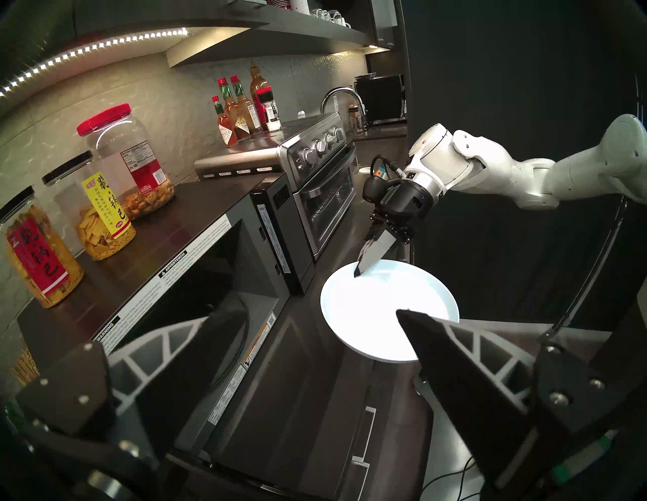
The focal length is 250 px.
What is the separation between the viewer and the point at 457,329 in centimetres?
8.0

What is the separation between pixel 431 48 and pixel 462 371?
2.761ft

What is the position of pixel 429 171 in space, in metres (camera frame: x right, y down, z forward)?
(0.173, -0.125, 0.384)

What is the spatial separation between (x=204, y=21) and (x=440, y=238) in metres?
1.079

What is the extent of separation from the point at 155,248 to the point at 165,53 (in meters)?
0.638

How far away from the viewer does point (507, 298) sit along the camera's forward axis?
1148 millimetres

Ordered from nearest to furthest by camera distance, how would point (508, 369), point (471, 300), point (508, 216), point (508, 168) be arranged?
point (508, 369)
point (508, 168)
point (508, 216)
point (471, 300)

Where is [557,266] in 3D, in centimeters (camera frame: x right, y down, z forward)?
(106.0, 7.9, 93.8)

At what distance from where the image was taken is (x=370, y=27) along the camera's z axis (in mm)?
1484

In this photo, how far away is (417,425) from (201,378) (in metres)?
1.286

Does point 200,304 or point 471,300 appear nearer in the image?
point 200,304

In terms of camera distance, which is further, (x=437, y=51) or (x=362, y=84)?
(x=362, y=84)

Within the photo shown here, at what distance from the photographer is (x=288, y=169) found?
54.5 cm

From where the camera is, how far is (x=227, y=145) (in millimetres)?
660

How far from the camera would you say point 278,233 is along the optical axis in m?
0.513

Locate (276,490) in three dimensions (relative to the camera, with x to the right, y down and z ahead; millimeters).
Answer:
(-67, 357, 300)

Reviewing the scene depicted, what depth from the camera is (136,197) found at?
18.54 inches

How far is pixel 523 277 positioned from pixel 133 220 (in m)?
1.479

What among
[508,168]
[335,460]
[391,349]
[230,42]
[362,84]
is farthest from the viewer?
[362,84]

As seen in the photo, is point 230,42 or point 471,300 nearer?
point 230,42

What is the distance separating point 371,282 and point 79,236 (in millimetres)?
510

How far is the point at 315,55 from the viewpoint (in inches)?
57.68

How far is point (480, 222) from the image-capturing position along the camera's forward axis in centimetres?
94.6
